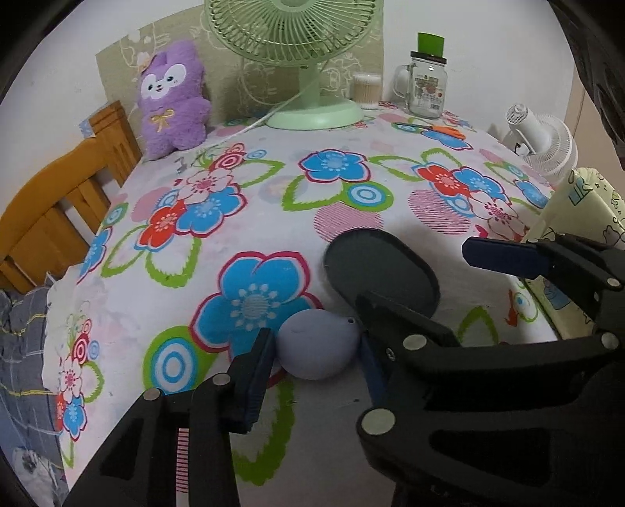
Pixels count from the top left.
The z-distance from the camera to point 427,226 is 178 mm.
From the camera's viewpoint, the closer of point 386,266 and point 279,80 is point 386,266.
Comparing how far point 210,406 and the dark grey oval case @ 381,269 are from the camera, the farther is the dark grey oval case @ 381,269.
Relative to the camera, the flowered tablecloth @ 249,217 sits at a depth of 195 mm.
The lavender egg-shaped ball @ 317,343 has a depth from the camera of 111 mm.
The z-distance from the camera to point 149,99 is 243 mm.
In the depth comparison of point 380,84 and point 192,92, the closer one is point 192,92.
